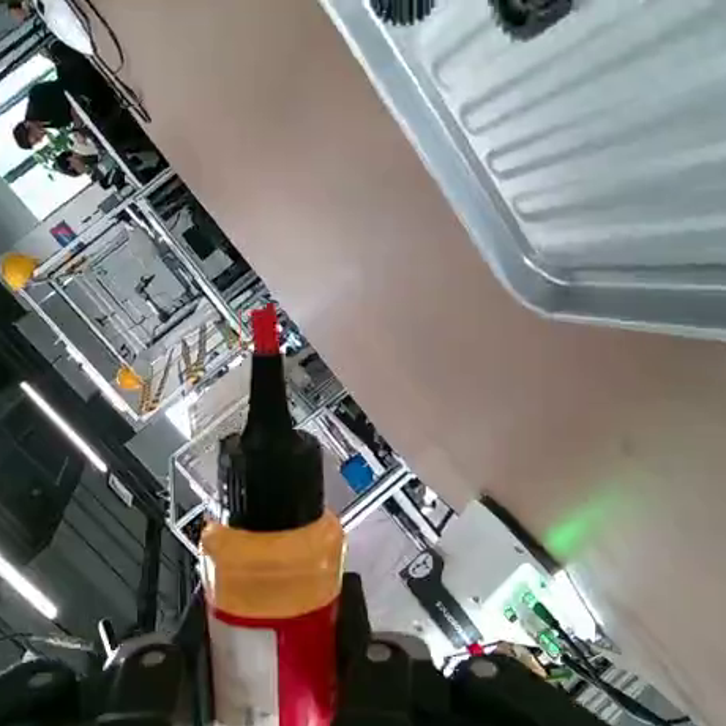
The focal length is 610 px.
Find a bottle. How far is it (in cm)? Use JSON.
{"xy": [273, 561], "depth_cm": 11.4}
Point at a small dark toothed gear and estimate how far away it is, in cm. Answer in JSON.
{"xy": [526, 22], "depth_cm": 16.5}
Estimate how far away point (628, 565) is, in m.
0.471
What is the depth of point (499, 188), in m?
0.250
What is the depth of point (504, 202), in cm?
25.5
